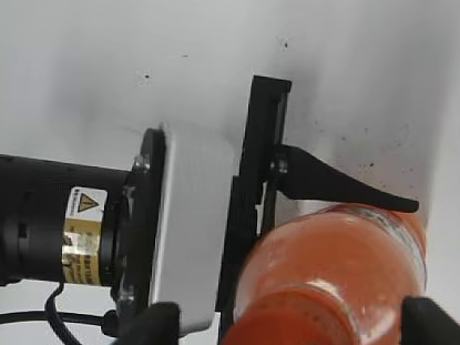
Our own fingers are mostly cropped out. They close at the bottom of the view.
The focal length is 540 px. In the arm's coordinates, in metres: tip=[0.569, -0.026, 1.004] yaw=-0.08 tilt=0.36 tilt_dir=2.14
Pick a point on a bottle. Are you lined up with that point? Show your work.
Bottle: pixel (312, 341)
Going straight down, the gripper lands at: (291, 341)
Error right in the image ≈ 0.006 m
Error up in the image ≈ 0.001 m
Image right, in the arm's axes = (cos(yaw), sin(yaw)) = (cos(-0.08), sin(-0.08)) = (0.997, -0.080)
Image up, in the arm's axes = (-sin(yaw), cos(yaw)) = (0.080, 0.997)
Move = error right * image right + error up * image up = 0.006 * (0.997, -0.080) + 0.001 * (0.080, 0.997) = (0.006, 0.001) m
New position = tip + move = (0.569, -0.026) + (0.006, 0.001) = (0.575, -0.025) m
Distance to move = sqrt(0.006^2 + 0.001^2) = 0.006 m
Lined up (within 0.02 m)? 0.006 < 0.02, so yes
